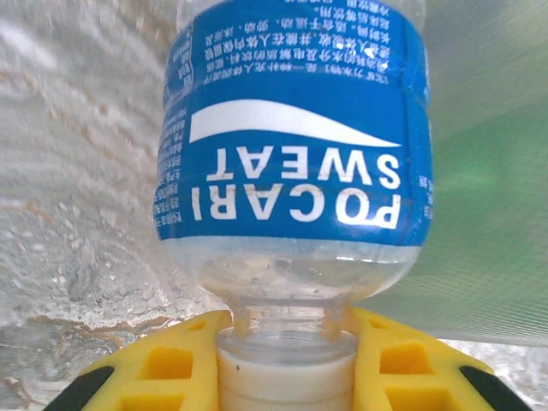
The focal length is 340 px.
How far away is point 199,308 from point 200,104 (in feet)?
0.50

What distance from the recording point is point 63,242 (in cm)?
16.3

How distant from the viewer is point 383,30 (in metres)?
0.06

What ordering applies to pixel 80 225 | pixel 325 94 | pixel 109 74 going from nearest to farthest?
pixel 325 94
pixel 80 225
pixel 109 74

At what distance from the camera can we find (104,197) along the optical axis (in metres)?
0.18

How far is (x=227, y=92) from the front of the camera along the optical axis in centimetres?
6.2

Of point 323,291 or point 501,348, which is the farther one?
point 501,348

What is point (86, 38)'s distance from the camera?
202 mm

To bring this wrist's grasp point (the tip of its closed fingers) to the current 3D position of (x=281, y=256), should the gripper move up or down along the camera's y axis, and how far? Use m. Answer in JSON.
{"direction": "up", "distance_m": 0.026}

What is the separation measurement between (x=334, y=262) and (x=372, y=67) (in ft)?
0.12

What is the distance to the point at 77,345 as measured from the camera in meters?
0.15

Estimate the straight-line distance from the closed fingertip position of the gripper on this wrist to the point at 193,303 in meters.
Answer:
0.11

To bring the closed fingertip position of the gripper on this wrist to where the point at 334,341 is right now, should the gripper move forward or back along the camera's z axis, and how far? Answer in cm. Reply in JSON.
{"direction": "back", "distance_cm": 2.1}

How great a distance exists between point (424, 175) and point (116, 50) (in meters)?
0.22

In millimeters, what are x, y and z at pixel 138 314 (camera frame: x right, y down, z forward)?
(-72, 56, 173)

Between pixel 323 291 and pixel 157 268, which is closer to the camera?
pixel 323 291

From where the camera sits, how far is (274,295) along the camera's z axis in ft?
0.23

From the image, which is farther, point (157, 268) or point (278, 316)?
point (157, 268)

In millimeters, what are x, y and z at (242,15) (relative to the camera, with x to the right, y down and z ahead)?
(-6, -35, 61)

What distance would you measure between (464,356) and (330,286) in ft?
0.10

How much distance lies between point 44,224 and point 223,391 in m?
0.14

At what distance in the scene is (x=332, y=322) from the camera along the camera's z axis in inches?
2.93

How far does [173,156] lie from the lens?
2.77 inches

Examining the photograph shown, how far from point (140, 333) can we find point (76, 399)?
0.12 m

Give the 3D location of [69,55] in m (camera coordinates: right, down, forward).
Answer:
(-0.121, -0.087, 0.193)

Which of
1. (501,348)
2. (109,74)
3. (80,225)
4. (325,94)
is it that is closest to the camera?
(325,94)

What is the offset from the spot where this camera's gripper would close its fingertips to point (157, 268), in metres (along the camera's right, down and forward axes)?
(-0.068, 0.000, 0.093)
